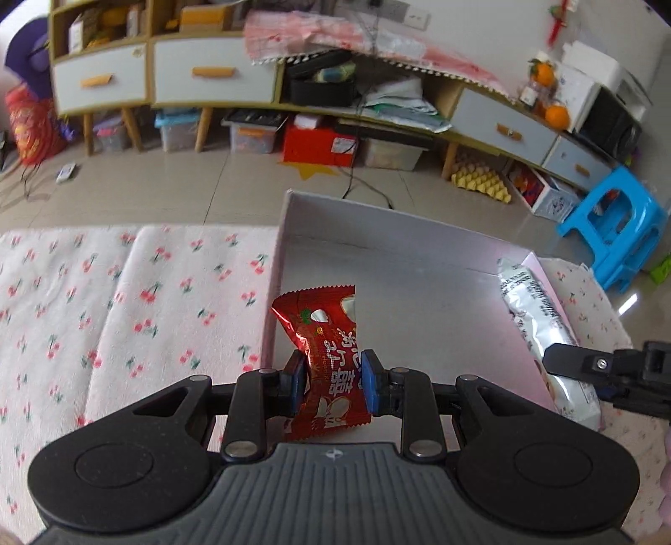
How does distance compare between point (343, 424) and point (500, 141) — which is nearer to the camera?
point (343, 424)

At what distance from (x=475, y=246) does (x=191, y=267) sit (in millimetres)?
249

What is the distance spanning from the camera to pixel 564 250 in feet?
3.448

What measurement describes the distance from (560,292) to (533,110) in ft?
3.168

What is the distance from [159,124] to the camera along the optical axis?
31.07 inches

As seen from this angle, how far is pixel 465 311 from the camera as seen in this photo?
9.97 inches

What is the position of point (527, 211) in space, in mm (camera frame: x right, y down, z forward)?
(853, -324, 1149)

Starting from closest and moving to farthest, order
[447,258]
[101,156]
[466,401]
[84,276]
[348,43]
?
[466,401] < [84,276] < [447,258] < [348,43] < [101,156]

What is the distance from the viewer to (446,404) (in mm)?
93

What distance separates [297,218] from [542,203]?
1304 millimetres

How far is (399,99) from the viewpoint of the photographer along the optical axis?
0.827 metres

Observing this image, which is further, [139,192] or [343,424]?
[139,192]

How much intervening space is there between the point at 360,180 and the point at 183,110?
0.625 m

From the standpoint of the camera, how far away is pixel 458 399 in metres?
0.089

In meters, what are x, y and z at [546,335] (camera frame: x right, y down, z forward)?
(0.166, 0.039, 0.199)

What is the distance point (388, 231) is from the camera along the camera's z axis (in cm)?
25.8

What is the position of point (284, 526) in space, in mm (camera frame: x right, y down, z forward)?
(-8, 39, 39)

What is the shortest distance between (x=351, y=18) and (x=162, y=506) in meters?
1.163

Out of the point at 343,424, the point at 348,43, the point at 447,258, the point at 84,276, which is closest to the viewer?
the point at 343,424

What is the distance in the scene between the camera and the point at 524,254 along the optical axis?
11.00 inches

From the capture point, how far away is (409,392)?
87 mm

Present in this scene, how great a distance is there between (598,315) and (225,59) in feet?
3.216

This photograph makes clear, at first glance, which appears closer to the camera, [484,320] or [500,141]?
[484,320]
